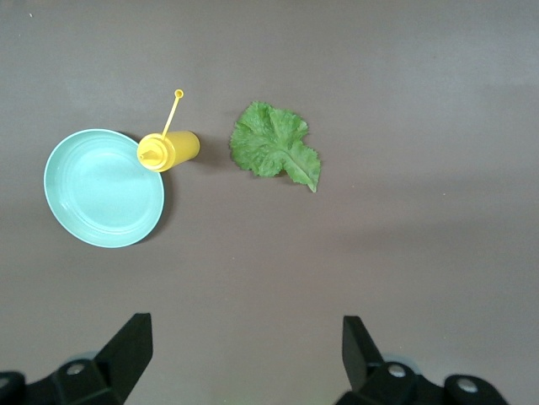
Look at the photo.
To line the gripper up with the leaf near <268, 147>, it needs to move 9mm to the right.
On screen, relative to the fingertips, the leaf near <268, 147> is higher.
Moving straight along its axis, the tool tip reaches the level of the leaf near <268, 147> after 381mm.
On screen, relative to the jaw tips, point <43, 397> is lower.
